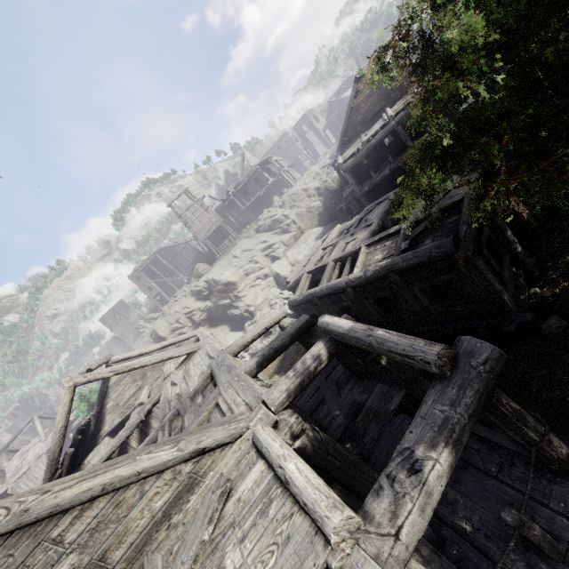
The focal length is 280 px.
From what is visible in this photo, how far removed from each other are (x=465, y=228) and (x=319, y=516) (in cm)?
803

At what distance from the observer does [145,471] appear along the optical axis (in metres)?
4.22

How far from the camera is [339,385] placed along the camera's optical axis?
8930 mm

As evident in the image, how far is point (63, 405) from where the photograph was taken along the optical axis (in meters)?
11.4

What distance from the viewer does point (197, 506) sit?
4.39 metres

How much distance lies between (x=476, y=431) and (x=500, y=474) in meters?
0.67

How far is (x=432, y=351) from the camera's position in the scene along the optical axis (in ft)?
12.3

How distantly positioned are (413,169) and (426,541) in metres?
7.62

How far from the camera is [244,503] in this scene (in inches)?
159

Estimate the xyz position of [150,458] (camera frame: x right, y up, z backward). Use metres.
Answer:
(-2.02, -2.62, -4.29)

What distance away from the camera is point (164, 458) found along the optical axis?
4.33 metres

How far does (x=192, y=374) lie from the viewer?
10484 mm

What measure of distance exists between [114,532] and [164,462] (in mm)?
1087

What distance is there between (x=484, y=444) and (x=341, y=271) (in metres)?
9.91

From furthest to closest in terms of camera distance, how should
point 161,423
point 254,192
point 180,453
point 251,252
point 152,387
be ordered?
point 254,192
point 251,252
point 152,387
point 161,423
point 180,453

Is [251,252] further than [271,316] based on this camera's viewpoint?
Yes

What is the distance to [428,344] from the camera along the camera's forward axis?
12.7 ft

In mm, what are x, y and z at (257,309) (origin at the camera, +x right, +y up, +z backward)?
(-2356, -2202, -24719)

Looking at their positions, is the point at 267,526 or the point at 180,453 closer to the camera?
the point at 267,526

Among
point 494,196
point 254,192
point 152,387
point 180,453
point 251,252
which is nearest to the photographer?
point 180,453

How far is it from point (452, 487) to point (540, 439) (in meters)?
1.91

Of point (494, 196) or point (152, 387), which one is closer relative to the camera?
point (494, 196)

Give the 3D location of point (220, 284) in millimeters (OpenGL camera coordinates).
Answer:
(-5799, 40, -25594)
